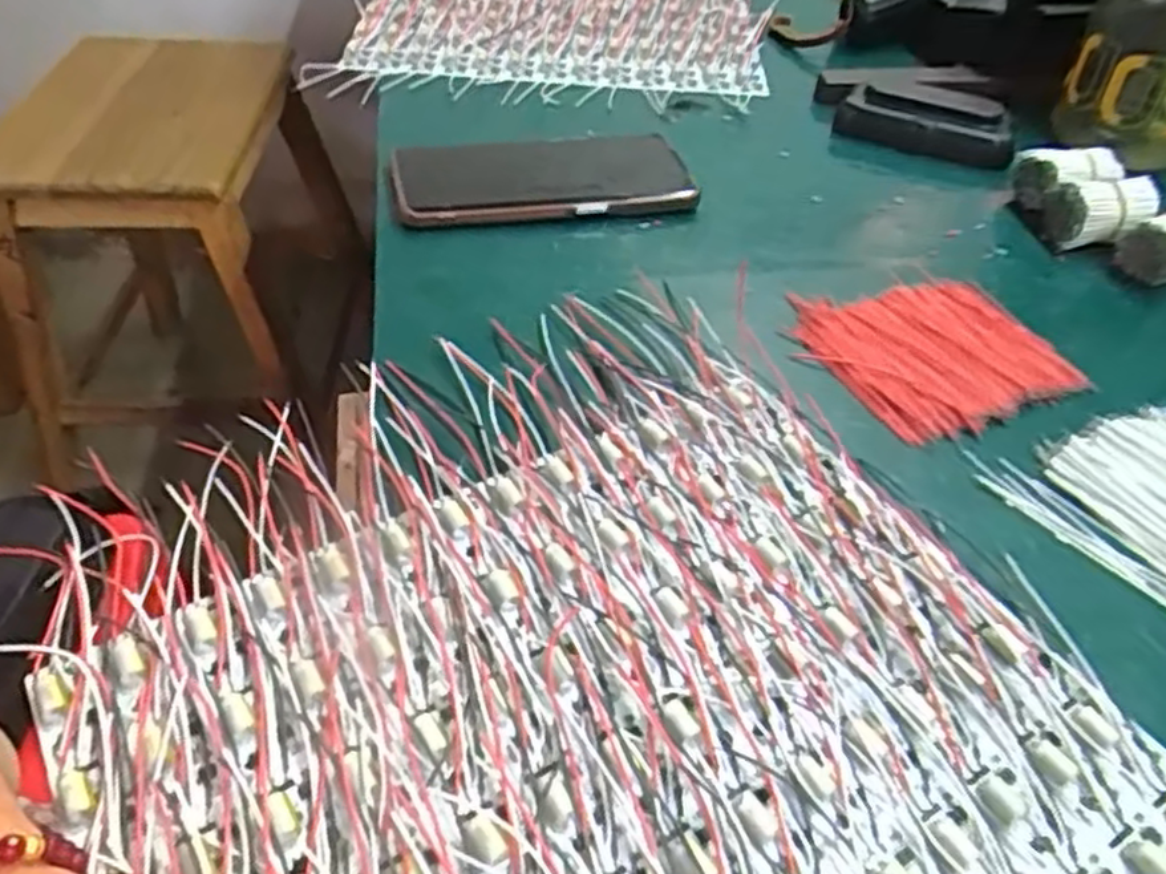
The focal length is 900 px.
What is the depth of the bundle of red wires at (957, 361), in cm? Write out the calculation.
Opposite edges: (789, 295), (1089, 386)
Real size parallel to the image plane: about 14.4 cm
Apparent size = sqrt((1089 - 789)^2 + (386 - 295)^2) = 313 px
Depth = focal length * real size / apparent size = 900 * 14.4 / 313 = 41.4 cm
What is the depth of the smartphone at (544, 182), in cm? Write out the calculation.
Opposite edges: (391, 190), (689, 172)
Real size parallel to the image plane: about 16.6 cm
Apparent size = sqrt((689 - 391)^2 + (190 - 172)^2) = 299 px
Depth = focal length * real size / apparent size = 900 * 16.6 / 299 = 50.0 cm
